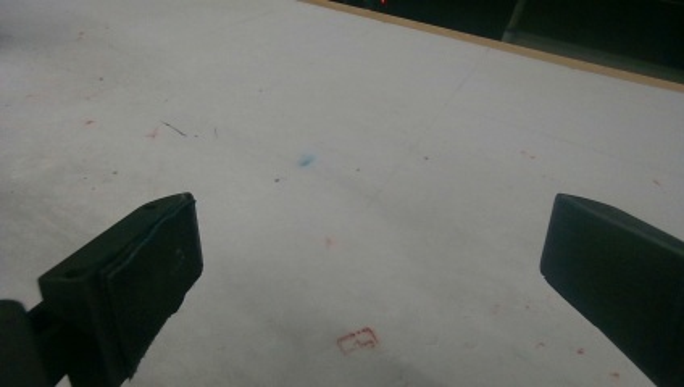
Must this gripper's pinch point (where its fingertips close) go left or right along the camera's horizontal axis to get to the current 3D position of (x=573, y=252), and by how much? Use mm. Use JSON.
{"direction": "right", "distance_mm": 44}

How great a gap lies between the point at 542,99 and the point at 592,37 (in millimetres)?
1342

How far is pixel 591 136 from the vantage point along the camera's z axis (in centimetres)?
25.0

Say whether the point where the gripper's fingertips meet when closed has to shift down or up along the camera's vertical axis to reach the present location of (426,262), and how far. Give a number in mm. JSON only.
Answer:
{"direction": "down", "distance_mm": 24}

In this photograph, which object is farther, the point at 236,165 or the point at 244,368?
the point at 236,165

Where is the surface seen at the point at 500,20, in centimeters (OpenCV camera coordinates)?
(64.8, -70.4, 141.5)

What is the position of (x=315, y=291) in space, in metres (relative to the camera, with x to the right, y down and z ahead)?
(-0.010, 0.039, 0.139)

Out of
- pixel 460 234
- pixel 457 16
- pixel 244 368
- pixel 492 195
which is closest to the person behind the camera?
pixel 244 368

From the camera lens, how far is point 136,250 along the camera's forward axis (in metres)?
0.062

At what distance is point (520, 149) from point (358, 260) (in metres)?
0.147

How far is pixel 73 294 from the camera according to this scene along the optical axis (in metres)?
0.052

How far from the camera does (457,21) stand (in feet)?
5.150

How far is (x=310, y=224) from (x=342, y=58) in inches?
8.02

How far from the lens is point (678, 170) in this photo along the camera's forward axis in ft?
0.745

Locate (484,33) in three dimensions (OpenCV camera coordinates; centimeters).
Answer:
(61.1, -68.3, 148.6)

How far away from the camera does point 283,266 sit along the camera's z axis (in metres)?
0.146

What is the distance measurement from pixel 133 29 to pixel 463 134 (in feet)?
1.040

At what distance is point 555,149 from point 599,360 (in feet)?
0.485

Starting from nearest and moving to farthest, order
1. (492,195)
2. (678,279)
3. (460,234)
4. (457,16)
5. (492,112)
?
(678,279), (460,234), (492,195), (492,112), (457,16)

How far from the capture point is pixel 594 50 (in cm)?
129.5

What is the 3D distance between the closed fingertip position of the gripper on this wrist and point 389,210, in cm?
6.6

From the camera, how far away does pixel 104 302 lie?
0.179 ft

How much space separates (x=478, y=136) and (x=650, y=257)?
0.182 m

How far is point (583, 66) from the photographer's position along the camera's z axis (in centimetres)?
35.8

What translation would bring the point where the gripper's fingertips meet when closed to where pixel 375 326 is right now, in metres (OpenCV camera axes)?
(0.004, 0.043, 0.018)

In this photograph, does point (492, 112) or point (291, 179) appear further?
point (492, 112)

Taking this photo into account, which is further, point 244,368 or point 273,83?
point 273,83
